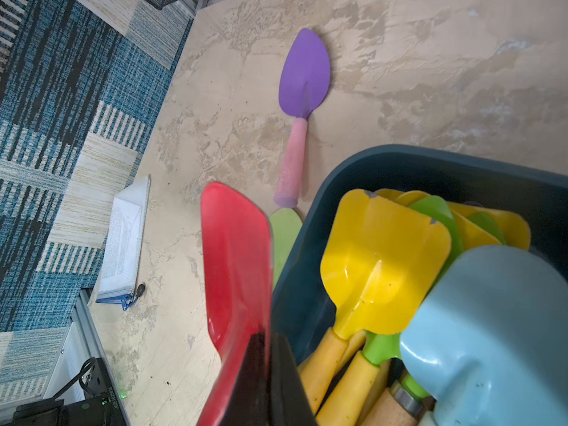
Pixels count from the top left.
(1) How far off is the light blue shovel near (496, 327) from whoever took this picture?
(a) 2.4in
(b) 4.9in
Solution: b
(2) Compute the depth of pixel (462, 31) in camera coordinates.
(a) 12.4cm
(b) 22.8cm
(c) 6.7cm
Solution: b
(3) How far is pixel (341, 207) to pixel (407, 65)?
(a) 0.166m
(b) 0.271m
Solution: a
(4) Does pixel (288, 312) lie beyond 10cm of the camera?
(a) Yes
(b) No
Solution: a
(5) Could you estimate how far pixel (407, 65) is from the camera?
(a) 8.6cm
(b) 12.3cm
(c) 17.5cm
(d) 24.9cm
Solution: d
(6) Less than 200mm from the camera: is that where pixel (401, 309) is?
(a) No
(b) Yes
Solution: b
